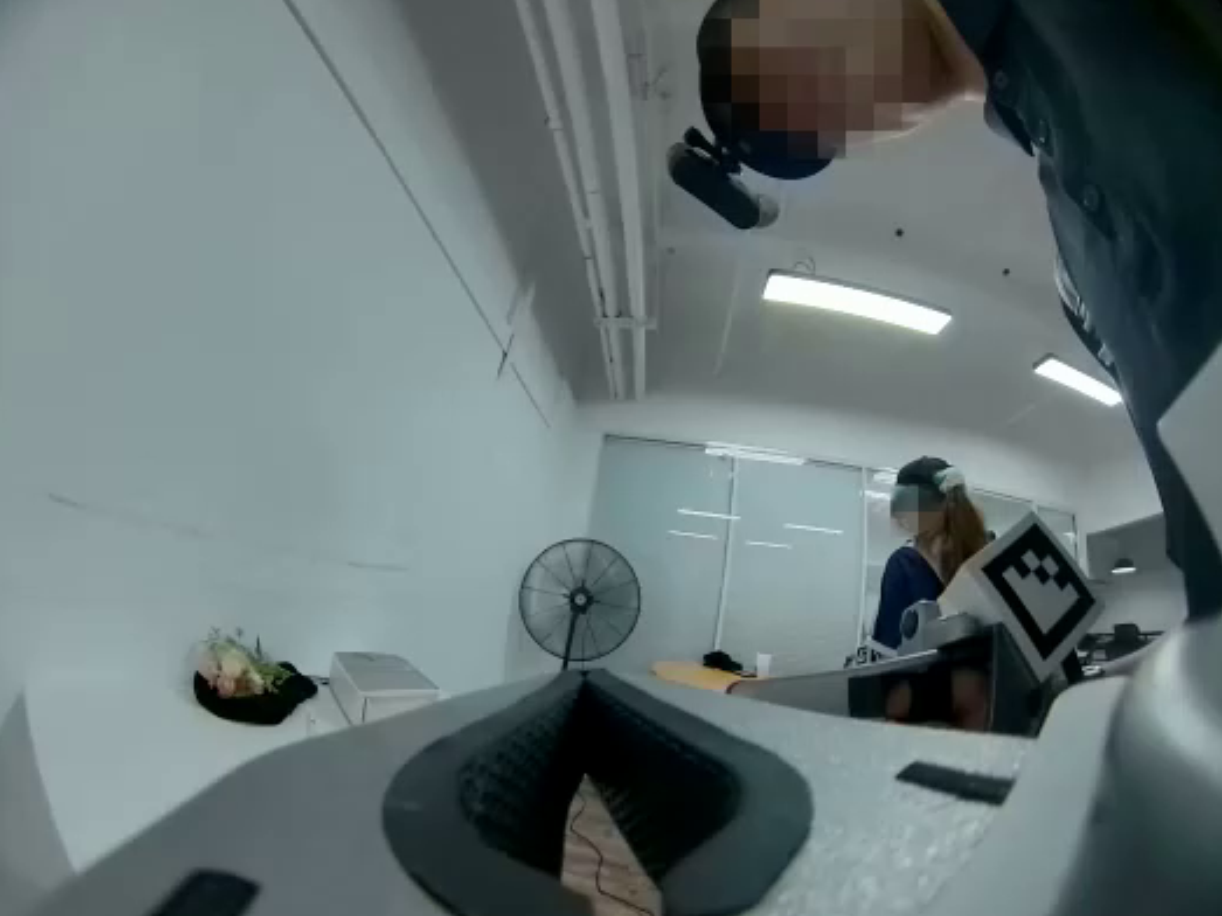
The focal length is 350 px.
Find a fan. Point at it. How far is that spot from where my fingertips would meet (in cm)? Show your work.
Where the fingertips would meet: pixel (597, 662), depth ≈ 11.0 cm
Fan: pixel (580, 592), depth ≈ 227.4 cm
Forward = object depth - fingertip depth = 227.4 - 11.0 = 216.4 cm
Right of the fingertips ≈ 3.8 cm
Down from the fingertips ≈ 55.2 cm
Straight-line distance = √(forward² + right² + down²) = √(216.4² + 3.8² + 55.2²) = 223.4 cm
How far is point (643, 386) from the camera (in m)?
2.74
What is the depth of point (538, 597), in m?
2.42
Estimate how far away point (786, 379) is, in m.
2.72
